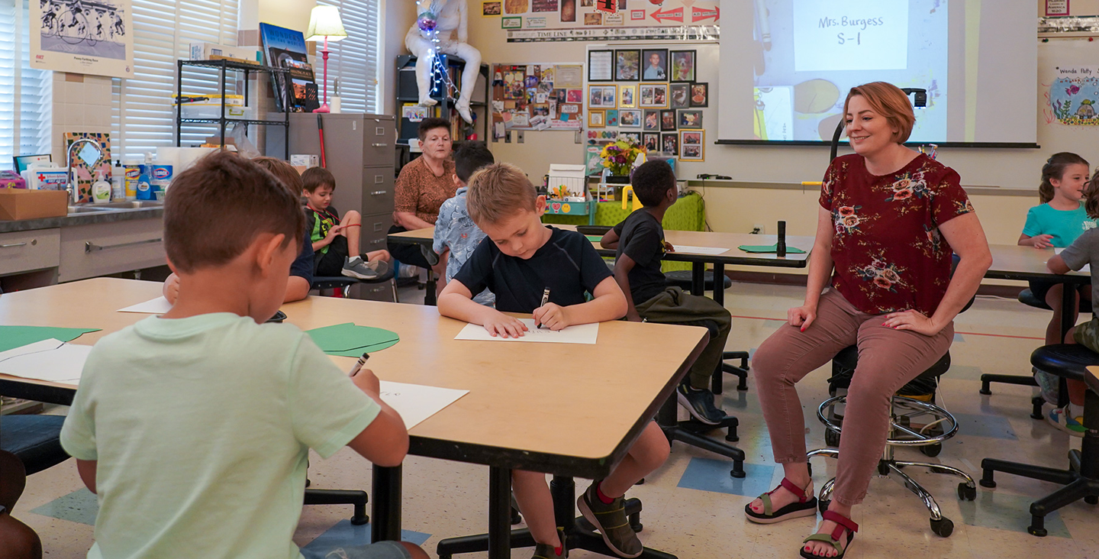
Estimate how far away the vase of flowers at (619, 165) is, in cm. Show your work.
Endpoints: (602, 160), (645, 160)
Real span ≈ 28.3 cm
Span in pixels = 645 - 602 = 43 px
Focal length ≈ 830 px
Distance from the camera = focal length * real span / span in pixels = 830 * 28.3 / 43 = 546.3 cm
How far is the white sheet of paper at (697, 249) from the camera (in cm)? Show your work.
Endpoints: (674, 247), (729, 250)
Real span ≈ 22.0 cm
Span in pixels = sqrt((729 - 674)^2 + (250 - 247)^2) = 55 px
Distance from the camera = focal length * real span / span in pixels = 830 * 22.0 / 55 = 332.0 cm
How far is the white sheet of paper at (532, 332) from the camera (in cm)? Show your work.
Endpoints: (462, 327), (598, 332)
Real span ≈ 27.5 cm
Span in pixels = sqrt((598 - 462)^2 + (332 - 327)^2) = 136 px
Distance from the camera = focal length * real span / span in pixels = 830 * 27.5 / 136 = 167.8 cm
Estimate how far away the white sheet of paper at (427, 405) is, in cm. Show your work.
Endpoints: (379, 381), (469, 391)
Real span ≈ 13.2 cm
Span in pixels = sqrt((469 - 379)^2 + (391 - 381)^2) = 91 px
Distance from the camera = focal length * real span / span in pixels = 830 * 13.2 / 91 = 120.4 cm
